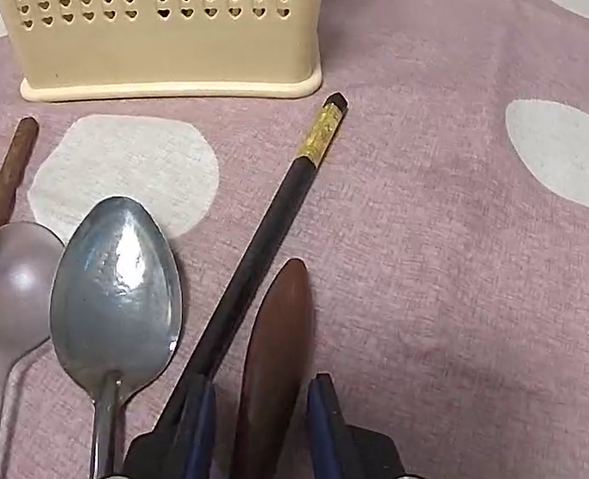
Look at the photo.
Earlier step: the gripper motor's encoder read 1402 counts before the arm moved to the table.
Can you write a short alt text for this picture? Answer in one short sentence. A robot gripper reaches over utensils on a pink cloth with pale spots, near a cream plastic container.
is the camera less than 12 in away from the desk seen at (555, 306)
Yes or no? yes
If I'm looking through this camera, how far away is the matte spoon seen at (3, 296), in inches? 5.2 in
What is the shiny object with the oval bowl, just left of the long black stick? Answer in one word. Spoon
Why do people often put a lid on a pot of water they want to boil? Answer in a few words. To trap heat and boil faster
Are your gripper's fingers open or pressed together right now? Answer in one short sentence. My gripper's fingers are open.
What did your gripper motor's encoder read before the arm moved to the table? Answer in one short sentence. It read 1402 counts.
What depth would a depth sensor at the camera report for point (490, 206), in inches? 6.8 in
